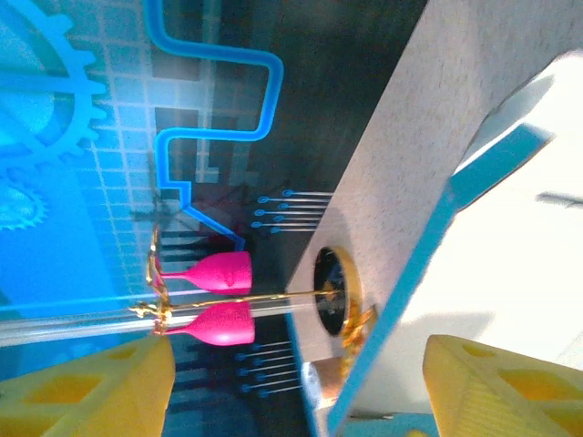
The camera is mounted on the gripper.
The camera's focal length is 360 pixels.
Tell me: the spot at pixel <135, 344> or the spot at pixel <332, 183>, which is nearer the camera? Answer: spot at pixel <135, 344>
Which has the larger depth value, the spot at pixel <398, 191> or the spot at pixel <268, 33>? Answer: spot at pixel <398, 191>
Between the spot at pixel <184, 228> and the spot at pixel <362, 148>, what's closest to the camera? Answer: spot at pixel <362, 148>
